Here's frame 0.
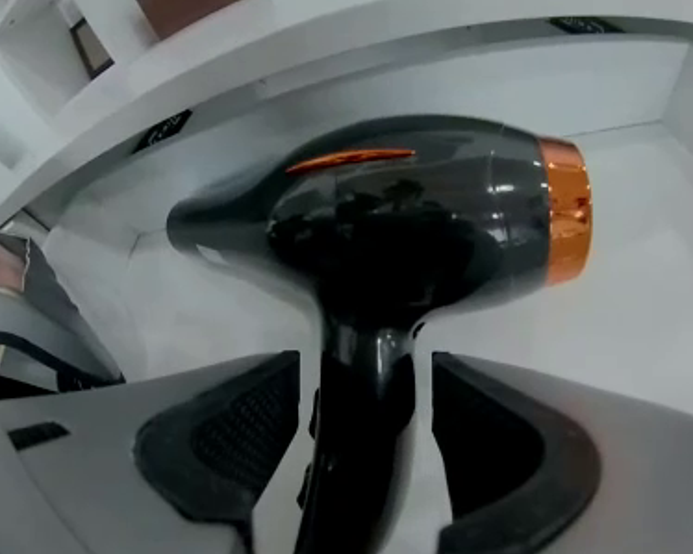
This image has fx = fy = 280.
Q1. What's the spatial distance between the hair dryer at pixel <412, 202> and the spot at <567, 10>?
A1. My estimate is 0.099 m.

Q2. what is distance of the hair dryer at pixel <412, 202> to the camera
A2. Its depth is about 0.086 m.

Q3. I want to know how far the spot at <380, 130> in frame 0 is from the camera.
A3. Looks like 0.093 m.

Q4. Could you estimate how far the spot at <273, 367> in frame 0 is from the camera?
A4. About 0.099 m.

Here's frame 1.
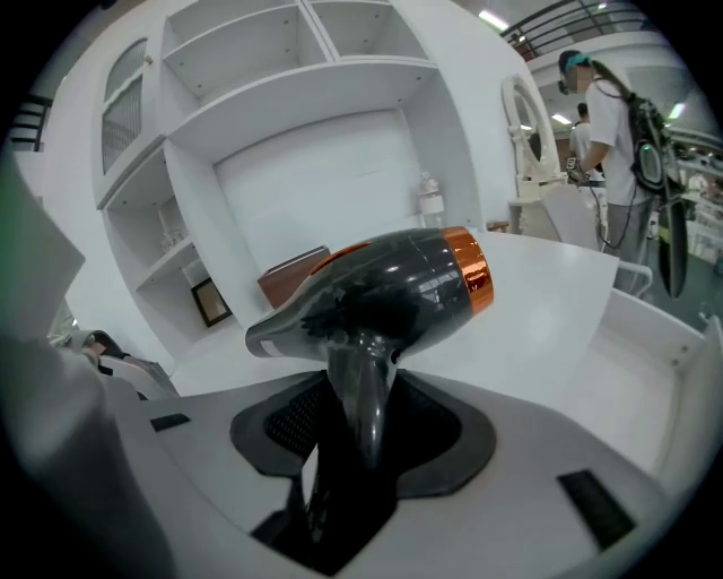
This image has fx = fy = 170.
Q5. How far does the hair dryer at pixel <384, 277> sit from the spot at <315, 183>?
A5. I get 0.566 m.

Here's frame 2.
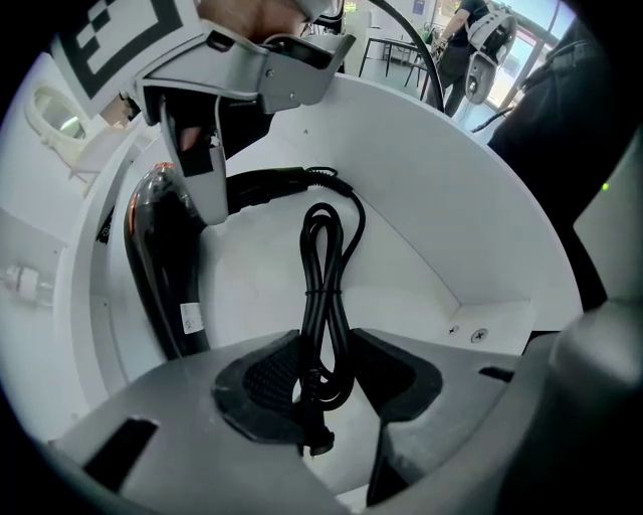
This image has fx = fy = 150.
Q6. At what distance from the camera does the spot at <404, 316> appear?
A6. The camera is 0.135 m from the spot at <404, 316>.

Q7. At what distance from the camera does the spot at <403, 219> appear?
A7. Looks like 0.139 m.

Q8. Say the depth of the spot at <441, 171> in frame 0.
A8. Somewhere near 0.082 m.

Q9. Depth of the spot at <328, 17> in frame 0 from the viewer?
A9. About 0.068 m.

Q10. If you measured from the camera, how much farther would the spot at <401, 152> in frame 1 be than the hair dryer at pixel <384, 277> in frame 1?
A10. Around 0.440 m deeper.

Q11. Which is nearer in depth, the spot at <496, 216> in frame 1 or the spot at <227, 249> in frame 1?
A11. It's the spot at <227, 249> in frame 1.

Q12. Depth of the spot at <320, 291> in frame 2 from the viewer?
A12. I'd say 0.099 m.

